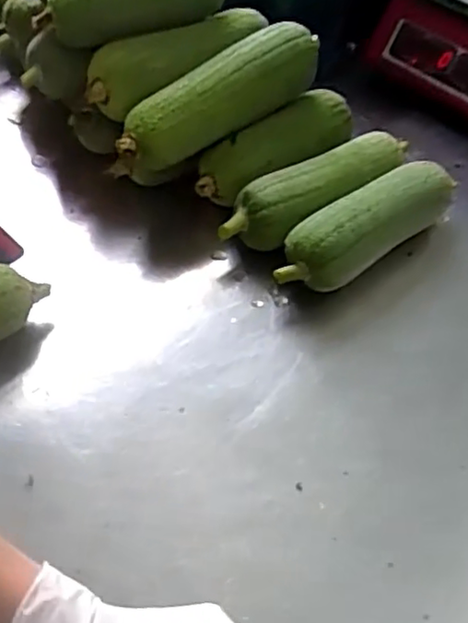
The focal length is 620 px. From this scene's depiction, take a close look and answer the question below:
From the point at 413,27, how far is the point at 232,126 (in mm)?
261

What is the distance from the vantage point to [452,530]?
447mm

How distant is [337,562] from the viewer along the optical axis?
1.400ft

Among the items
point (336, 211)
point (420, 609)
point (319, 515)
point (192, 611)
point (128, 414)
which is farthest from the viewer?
point (336, 211)

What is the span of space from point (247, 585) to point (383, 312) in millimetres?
285

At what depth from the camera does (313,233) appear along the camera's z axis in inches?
21.64

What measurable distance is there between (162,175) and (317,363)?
25.9cm

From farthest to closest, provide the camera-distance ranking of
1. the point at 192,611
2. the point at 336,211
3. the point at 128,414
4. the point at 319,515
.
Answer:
1. the point at 336,211
2. the point at 128,414
3. the point at 319,515
4. the point at 192,611

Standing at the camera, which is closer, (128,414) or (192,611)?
(192,611)

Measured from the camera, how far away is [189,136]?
1.929 ft

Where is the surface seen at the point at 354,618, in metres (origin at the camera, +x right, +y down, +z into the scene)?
(0.080, 0.209, 0.401)

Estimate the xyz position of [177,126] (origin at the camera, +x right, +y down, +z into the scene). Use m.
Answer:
(-0.055, -0.161, 0.582)

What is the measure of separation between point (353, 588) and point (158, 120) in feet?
1.376

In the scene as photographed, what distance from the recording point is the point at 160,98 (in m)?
0.578

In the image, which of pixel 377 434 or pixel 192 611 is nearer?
pixel 192 611

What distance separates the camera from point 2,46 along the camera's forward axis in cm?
79.2

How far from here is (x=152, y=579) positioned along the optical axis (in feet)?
1.324

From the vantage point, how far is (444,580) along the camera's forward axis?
0.422 m

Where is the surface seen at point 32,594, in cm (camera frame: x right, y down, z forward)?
(-10.6, 15.0, 29.7)

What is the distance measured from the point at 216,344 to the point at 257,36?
29.9cm

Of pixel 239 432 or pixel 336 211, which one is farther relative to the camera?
pixel 336 211

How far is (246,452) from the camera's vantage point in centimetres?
47.5

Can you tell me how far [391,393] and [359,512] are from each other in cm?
11.5
